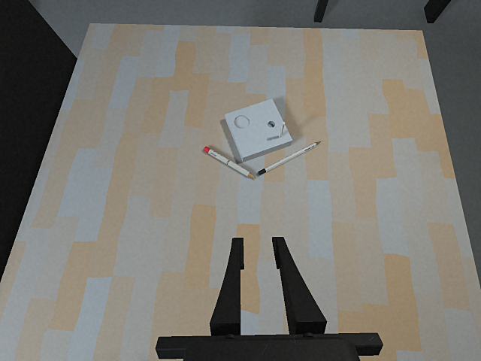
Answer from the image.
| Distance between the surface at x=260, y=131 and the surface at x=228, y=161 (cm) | 8 |
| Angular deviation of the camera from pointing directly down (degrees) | 19 |
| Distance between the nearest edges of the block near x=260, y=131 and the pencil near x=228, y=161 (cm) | 1 |
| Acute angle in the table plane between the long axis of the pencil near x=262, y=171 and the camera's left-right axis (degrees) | 28 |
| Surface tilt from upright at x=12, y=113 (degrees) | 0 |
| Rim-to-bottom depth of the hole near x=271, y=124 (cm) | 1 |
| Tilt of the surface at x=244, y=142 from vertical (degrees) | 90 |
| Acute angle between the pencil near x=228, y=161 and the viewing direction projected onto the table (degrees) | 53 |
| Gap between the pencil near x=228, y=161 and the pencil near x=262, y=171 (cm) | 1 |
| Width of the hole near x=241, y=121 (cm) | 3 |
